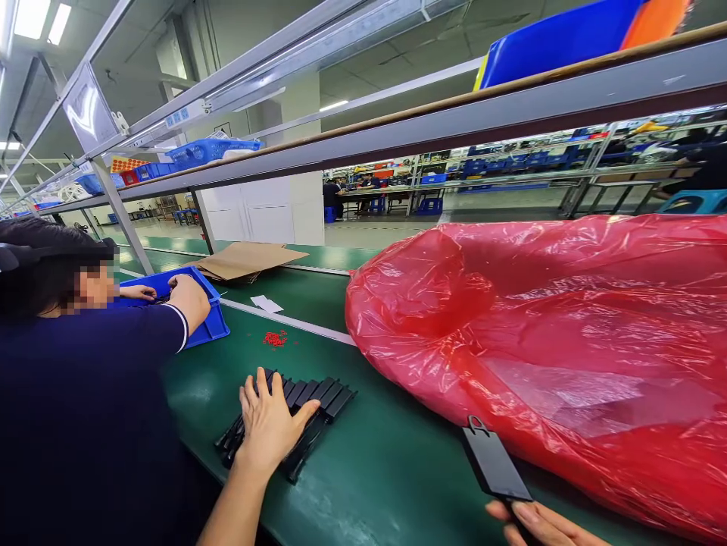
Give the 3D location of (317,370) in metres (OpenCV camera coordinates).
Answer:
(-0.089, 0.272, 0.519)

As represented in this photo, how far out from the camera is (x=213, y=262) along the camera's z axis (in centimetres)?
99.2

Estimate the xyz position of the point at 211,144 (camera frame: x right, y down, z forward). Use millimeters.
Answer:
(-408, -516, 591)

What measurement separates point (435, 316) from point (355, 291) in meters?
0.19

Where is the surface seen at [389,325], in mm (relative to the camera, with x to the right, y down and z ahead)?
(42, 136, 543)

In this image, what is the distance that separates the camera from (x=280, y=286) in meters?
1.00

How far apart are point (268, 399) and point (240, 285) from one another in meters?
0.68

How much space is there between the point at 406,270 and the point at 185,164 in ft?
2.52

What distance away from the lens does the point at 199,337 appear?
511mm

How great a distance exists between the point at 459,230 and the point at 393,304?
354mm

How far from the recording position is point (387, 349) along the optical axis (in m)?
0.49

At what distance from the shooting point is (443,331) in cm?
51.4

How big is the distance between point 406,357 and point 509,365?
0.18 metres

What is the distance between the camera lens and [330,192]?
5185 millimetres

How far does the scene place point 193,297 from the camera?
1.342 ft

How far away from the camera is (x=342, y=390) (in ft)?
1.53

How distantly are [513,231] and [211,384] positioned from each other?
83.2 centimetres

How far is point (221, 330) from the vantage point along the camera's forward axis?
0.56m
